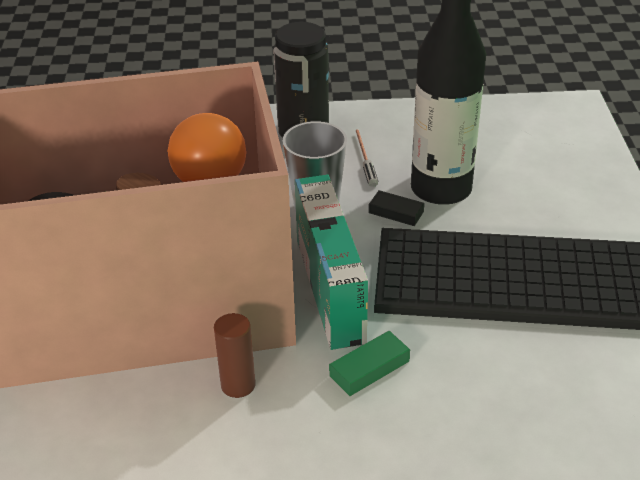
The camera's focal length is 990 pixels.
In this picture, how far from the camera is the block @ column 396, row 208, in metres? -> 1.168 meters
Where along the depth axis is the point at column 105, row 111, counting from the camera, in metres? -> 1.027 meters
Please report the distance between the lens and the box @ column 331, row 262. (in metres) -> 0.984 meters
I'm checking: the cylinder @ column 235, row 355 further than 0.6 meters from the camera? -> yes
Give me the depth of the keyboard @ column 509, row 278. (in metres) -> 1.071 meters
